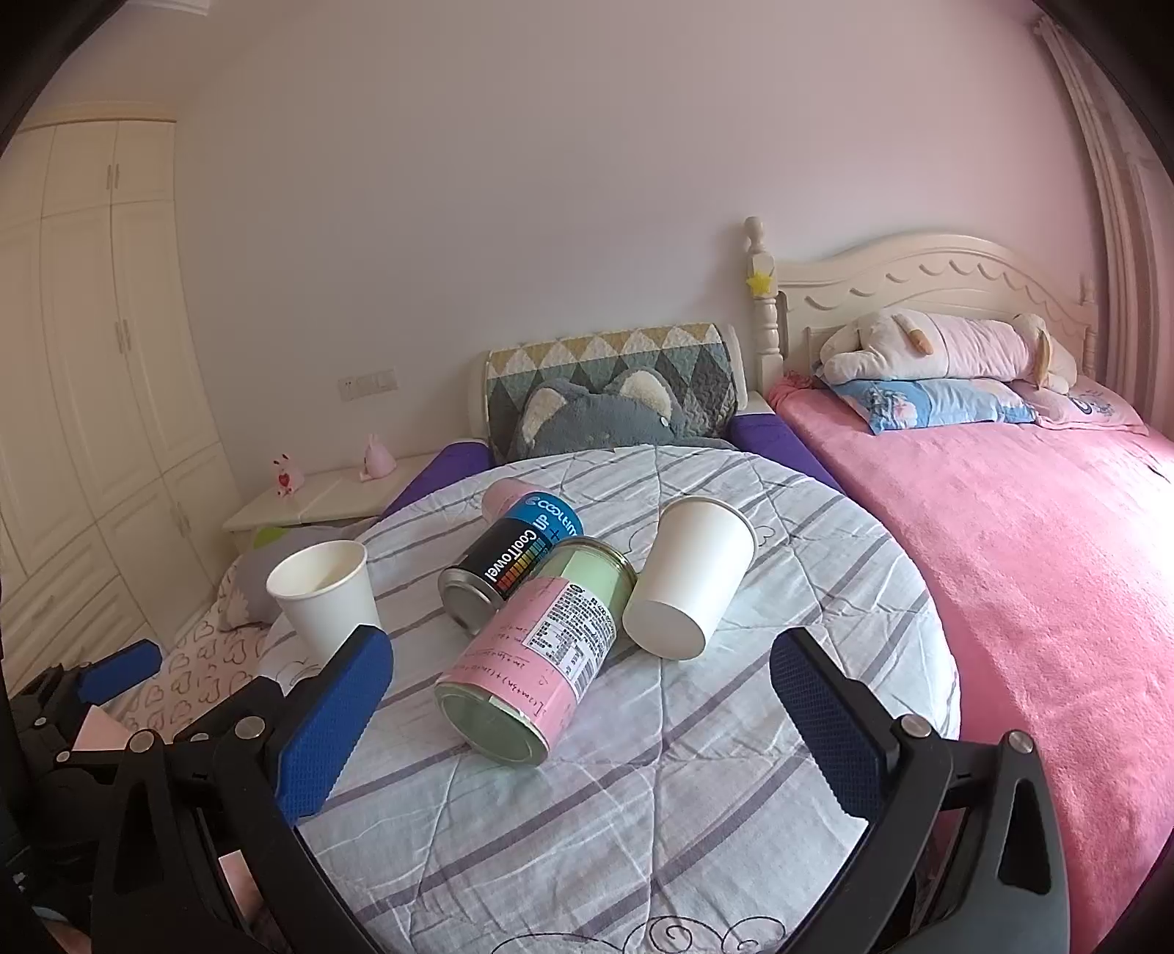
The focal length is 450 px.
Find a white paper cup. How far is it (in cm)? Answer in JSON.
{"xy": [698, 561], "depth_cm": 26.1}
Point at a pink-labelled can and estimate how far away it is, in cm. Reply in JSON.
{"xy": [511, 693], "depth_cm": 19.0}
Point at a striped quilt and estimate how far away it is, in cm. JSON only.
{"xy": [679, 823], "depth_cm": 16.5}
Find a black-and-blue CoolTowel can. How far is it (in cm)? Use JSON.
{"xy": [486, 574], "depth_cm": 28.8}
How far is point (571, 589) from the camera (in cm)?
25.0
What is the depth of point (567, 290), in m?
1.249
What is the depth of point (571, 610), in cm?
23.8
